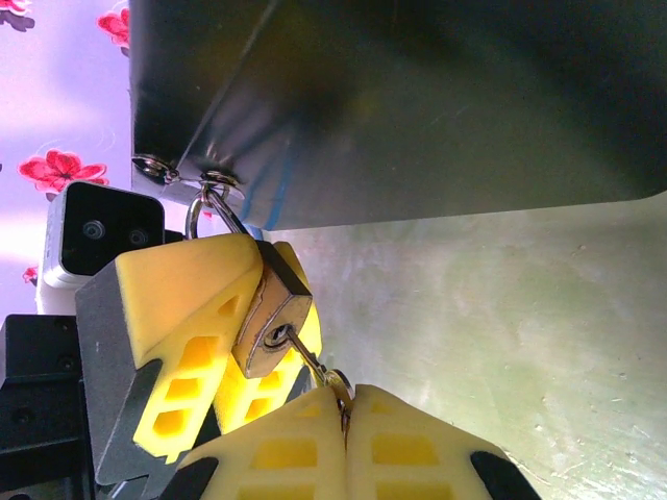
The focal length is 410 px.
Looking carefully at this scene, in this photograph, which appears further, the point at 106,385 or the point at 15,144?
the point at 15,144

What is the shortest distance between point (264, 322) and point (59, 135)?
0.712 metres

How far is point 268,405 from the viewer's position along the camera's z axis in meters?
0.131

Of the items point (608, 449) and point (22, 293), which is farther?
point (22, 293)

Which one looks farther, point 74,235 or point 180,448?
point 74,235

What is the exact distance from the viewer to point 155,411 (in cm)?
10.3

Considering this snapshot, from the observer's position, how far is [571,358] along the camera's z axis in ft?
0.367

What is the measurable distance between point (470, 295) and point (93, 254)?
0.148 metres

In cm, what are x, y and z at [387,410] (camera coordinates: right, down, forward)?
(1.0, 3.1, 7.8)

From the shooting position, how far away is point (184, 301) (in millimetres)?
99

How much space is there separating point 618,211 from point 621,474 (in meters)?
0.065

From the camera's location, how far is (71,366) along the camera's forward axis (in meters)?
0.131

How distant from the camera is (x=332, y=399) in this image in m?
0.084

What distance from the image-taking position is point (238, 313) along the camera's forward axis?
0.105 meters

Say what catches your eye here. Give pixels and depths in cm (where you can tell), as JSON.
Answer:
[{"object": "small brass padlock", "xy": [262, 313], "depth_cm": 10.4}, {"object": "thin key", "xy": [314, 361]}]

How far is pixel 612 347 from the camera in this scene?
0.337ft

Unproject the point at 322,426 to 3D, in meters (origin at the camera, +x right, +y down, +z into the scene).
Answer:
(-0.002, 0.032, 0.073)

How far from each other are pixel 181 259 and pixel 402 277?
10.7 centimetres
